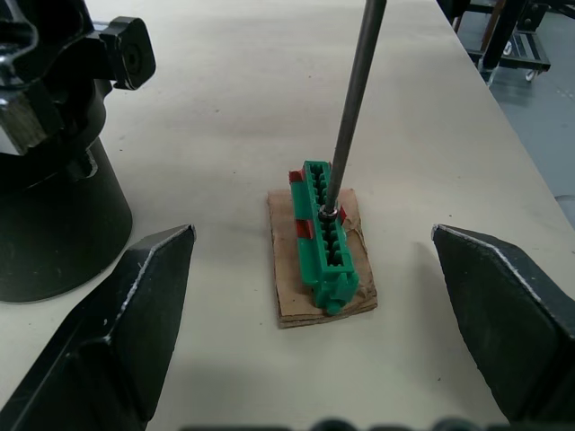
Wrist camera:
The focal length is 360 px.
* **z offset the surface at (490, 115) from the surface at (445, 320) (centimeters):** 6.4
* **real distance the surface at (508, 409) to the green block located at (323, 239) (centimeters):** 5.1
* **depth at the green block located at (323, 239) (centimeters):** 9.2
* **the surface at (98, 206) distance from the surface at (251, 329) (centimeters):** 5.2
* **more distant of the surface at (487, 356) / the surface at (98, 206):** surface at (98, 206)
